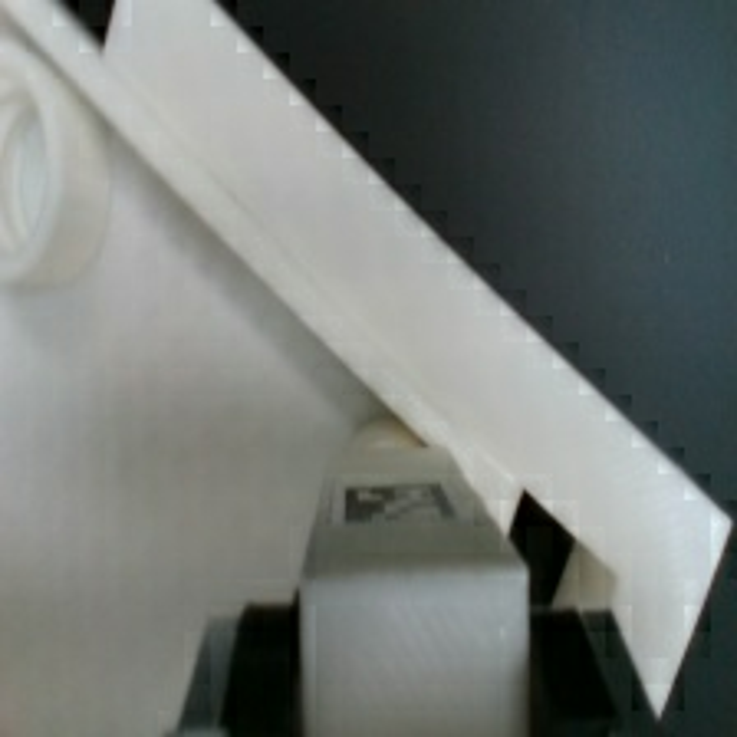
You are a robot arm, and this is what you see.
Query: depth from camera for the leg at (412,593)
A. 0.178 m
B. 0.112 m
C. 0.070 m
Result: C
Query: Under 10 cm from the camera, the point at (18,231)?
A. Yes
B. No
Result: B
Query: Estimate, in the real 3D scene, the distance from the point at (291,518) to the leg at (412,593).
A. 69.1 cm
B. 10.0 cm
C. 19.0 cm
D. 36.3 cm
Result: B
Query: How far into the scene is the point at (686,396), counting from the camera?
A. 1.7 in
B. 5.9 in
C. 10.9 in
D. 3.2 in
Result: B
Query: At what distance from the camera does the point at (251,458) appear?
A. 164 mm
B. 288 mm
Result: A
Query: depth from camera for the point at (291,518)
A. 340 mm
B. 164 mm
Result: B
